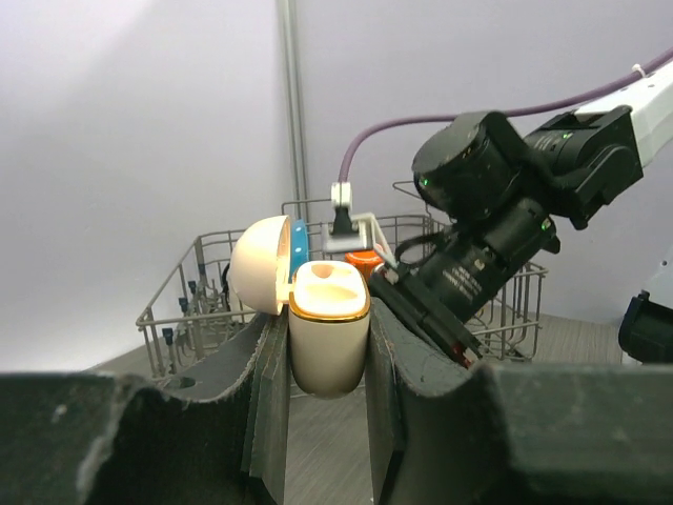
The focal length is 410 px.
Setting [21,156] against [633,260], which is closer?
[21,156]

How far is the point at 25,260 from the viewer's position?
0.604 m

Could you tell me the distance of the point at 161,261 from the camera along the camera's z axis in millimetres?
784

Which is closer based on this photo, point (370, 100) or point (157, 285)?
point (157, 285)

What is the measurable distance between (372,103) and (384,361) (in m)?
0.885

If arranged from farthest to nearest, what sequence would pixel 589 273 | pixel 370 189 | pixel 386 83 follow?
pixel 370 189
pixel 386 83
pixel 589 273

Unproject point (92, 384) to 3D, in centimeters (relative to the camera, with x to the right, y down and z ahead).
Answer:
(-2.0, 1.1, 3.4)

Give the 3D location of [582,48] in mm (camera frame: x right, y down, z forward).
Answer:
(397, -334, 663)

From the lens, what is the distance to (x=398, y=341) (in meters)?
0.099

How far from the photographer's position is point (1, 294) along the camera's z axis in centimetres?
58.5

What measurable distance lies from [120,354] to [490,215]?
691 millimetres

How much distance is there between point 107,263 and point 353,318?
0.714 meters

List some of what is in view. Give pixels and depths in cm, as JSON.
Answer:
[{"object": "peach-beige charging case", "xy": [328, 337], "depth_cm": 10.7}]

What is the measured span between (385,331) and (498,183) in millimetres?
213

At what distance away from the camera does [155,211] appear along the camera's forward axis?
0.761 metres

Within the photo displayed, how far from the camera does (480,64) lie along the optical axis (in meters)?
0.756

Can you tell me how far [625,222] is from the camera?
0.697 metres

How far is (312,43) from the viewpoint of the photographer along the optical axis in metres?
0.942
